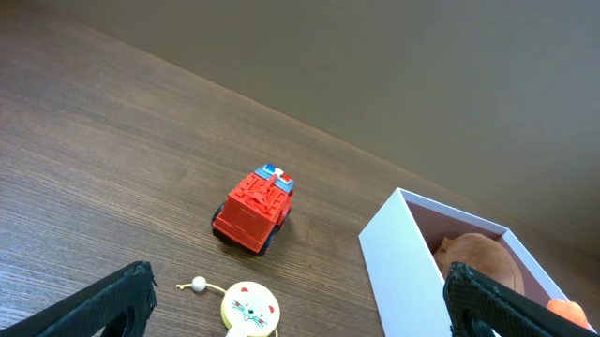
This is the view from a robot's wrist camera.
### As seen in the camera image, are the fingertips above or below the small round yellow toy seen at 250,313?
above

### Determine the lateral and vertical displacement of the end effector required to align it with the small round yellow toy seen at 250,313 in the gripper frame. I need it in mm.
41 to the left / 146 down

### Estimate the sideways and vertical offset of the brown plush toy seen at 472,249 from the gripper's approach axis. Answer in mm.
202 to the right / 169 down

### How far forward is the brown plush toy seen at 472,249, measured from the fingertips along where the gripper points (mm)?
207

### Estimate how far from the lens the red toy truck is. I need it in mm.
270

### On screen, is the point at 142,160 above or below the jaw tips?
above

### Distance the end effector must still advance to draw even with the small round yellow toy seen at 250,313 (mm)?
102

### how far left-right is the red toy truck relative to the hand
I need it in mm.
44 to the left

